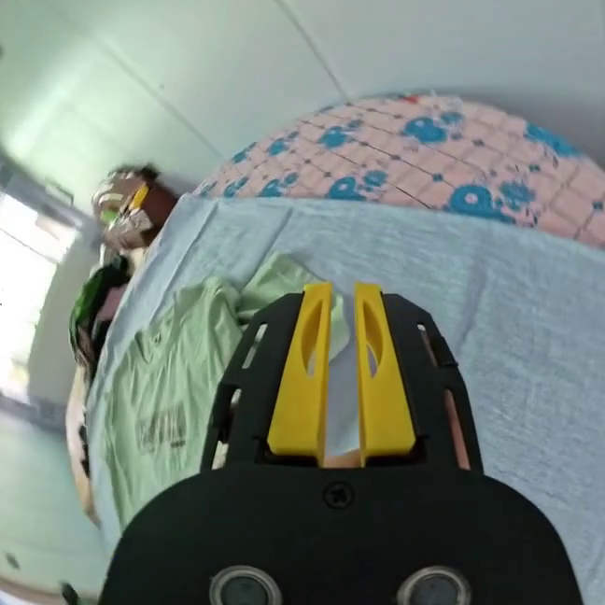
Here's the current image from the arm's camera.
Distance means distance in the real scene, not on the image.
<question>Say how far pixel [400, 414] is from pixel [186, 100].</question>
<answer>98.6 cm</answer>
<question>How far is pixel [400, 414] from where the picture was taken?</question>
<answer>6.3 cm</answer>
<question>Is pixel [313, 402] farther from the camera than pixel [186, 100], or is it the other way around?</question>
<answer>pixel [186, 100]</answer>
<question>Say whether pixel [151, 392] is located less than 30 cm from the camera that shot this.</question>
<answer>no</answer>
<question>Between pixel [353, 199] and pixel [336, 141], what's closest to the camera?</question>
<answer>pixel [353, 199]</answer>
